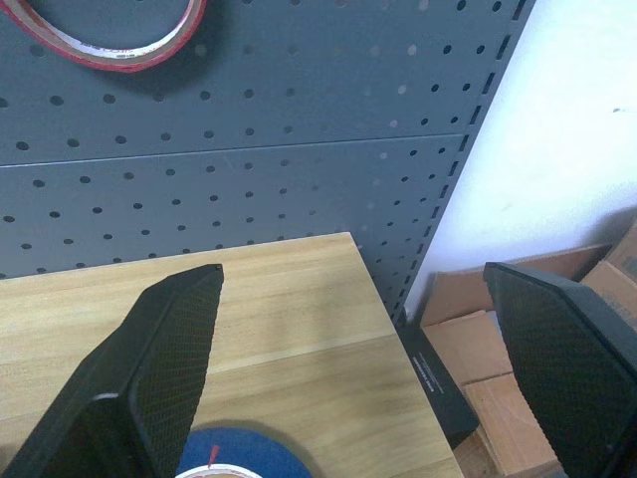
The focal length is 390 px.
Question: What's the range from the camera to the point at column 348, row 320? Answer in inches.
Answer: approx. 10.8 in

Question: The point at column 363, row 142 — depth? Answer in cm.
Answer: approx. 27.8 cm

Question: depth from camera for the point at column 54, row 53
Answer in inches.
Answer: approx. 7.3 in

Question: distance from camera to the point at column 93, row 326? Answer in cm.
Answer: approx. 25.5 cm

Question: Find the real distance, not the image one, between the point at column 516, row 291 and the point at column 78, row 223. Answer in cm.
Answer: approx. 26.6 cm

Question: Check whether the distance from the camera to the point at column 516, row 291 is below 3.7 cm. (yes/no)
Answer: no

